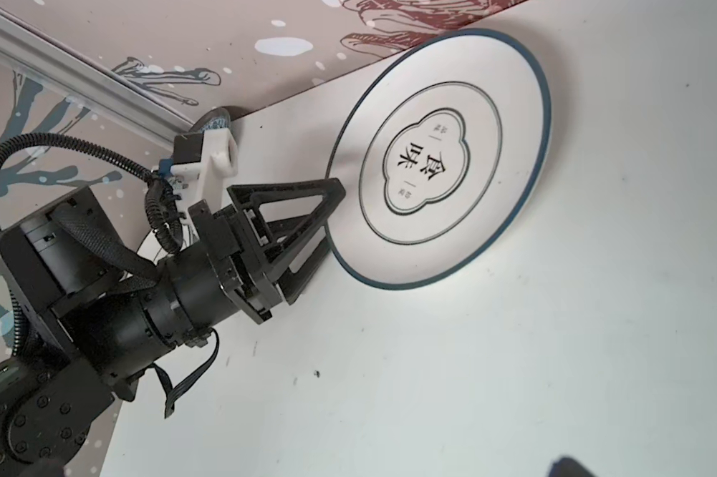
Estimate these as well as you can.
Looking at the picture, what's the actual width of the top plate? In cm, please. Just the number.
18.6
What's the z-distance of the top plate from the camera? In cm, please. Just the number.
34.1
